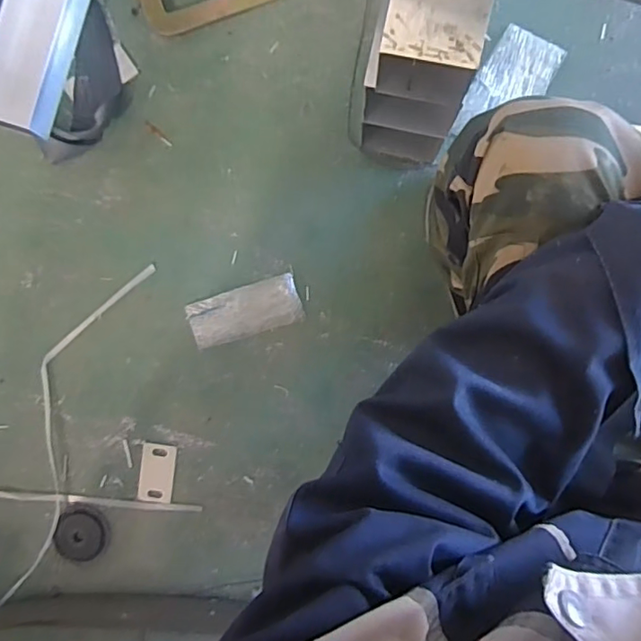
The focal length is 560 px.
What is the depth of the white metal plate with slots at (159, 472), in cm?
88.9
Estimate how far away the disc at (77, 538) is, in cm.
89.3
